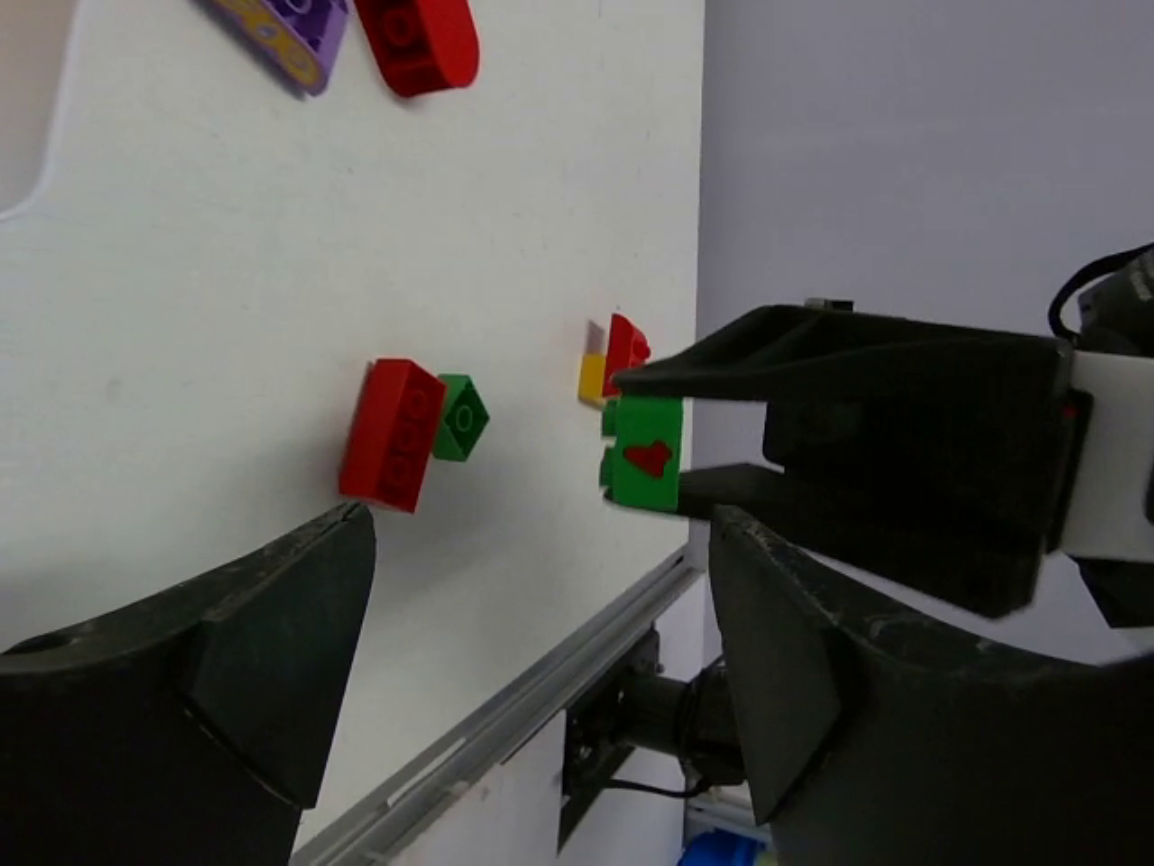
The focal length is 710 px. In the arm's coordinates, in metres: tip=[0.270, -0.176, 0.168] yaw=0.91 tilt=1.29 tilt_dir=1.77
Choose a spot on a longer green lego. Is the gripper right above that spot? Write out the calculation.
Longer green lego: pixel (642, 460)
Going straight down, the gripper lands at: (84, 481)
Error right in the image ≈ 0.068 m
Error up in the image ≈ 0.006 m
Image right, in the arm's axes = (cos(yaw), sin(yaw)) = (cos(0.91), sin(0.91)) = (0.614, 0.790)
Image up, in the arm's axes = (-sin(yaw), cos(yaw)) = (-0.790, 0.614)
Move = error right * image right + error up * image up = 0.068 * (0.614, 0.790) + 0.006 * (-0.790, 0.614) = (0.037, 0.057) m
Goal = tip + move = (0.270, -0.176) + (0.037, 0.057) = (0.307, -0.119) m
Length of the move = sqrt(0.037^2 + 0.057^2) = 0.068 m
Lined up (within 0.02 m)? 0.068 >= 0.02, so no
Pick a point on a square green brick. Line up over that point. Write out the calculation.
Square green brick: pixel (462, 415)
Going straight down, the gripper lands at: (84, 481)
Error right in the image ≈ 0.176 m
Error up in the image ≈ 0.015 m
Image right, in the arm's axes = (cos(yaw), sin(yaw)) = (cos(0.91), sin(0.91)) = (0.614, 0.790)
Image up, in the arm's axes = (-sin(yaw), cos(yaw)) = (-0.790, 0.614)
Move = error right * image right + error up * image up = 0.176 * (0.614, 0.790) + 0.015 * (-0.790, 0.614) = (0.096, 0.148) m
Goal = tip + move = (0.270, -0.176) + (0.096, 0.148) = (0.366, -0.028) m
Length of the move = sqrt(0.096^2 + 0.148^2) = 0.176 m
Lined up before moving (within 0.02 m)? 0.176 >= 0.02, so no
